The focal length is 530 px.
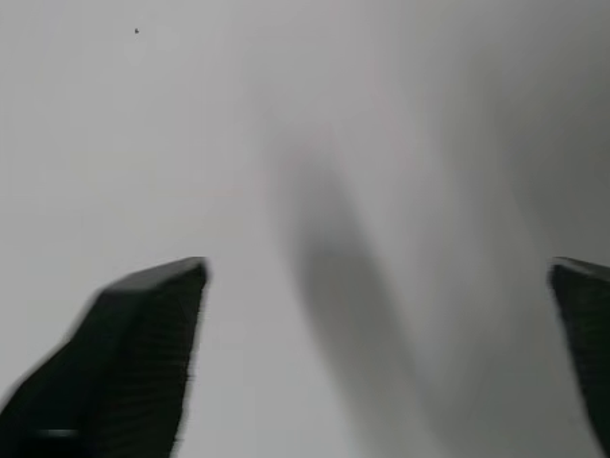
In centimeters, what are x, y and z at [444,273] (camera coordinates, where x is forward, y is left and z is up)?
(13.8, -3.6, -1.2)

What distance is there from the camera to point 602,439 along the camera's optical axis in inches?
3.13

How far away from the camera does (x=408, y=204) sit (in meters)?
0.143

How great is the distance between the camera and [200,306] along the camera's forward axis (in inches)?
3.86

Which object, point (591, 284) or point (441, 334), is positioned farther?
point (441, 334)

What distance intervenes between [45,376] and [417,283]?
0.098m

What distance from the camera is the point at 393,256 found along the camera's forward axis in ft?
0.468

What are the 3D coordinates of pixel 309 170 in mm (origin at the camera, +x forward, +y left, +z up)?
(152, -1, 16)

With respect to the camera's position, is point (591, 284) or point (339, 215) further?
point (339, 215)

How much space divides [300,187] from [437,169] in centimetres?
3.9

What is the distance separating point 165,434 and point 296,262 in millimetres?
75

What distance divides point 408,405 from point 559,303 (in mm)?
55

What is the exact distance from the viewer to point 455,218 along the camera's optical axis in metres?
0.139

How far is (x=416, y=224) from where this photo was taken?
0.466 ft

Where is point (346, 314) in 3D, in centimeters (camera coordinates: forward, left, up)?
(14.4, -1.1, -2.3)

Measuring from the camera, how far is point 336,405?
5.55 inches

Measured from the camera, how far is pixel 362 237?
0.146 meters

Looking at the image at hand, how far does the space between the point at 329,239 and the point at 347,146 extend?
0.087 feet

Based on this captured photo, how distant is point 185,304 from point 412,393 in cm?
7.4

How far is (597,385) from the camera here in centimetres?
8.2
